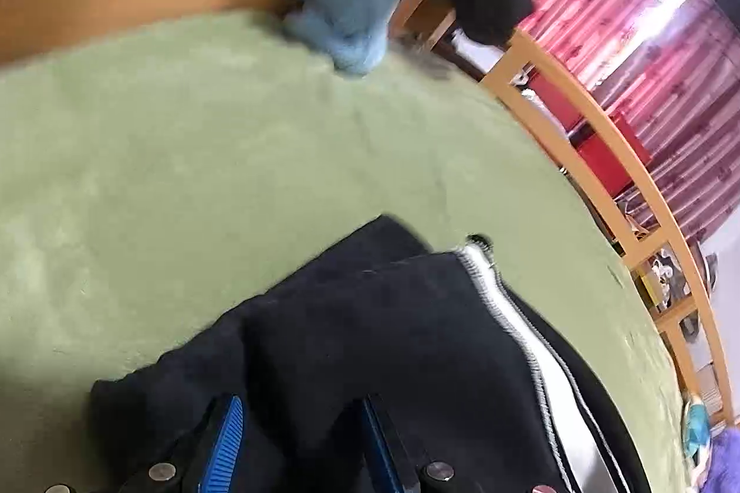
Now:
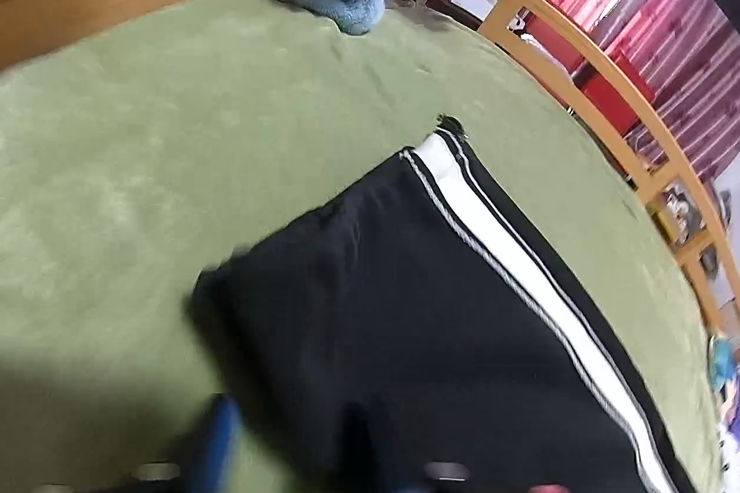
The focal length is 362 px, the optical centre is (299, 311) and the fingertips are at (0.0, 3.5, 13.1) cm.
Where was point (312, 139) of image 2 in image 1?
[273, 196]
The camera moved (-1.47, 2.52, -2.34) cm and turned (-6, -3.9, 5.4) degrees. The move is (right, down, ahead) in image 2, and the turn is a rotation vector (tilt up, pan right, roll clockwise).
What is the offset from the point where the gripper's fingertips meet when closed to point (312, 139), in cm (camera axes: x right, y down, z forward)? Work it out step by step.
Same point in image 1: (273, 196)
Lens distortion: small
Corrected for the turn = (273, 196) rotated by (6, 3.9, -5.4) degrees = (284, 155)
Shift in x = 284 - 312 = -28 px
Pixels from centre = 284 - 299 = -15 px
Depth = (focal length · move right - pixels from centre · move ahead) / shift = (362 · (-1.47) - (-15) · (-2.34)) / (-28) = (-532.14 - 35.1) / (-28) = -567.24 / (-28) = 20.3 cm
Right of the camera ≈ 0.8 cm
Down from the camera ≈ -10.6 cm
Offset = (right, down, depth) - fingertips = (0.8, -10.6, 20.3) - (0.0, 3.5, 13.1) = (0.8, -14.1, 7.2) cm
Would the fingertips close on that exact spot? no
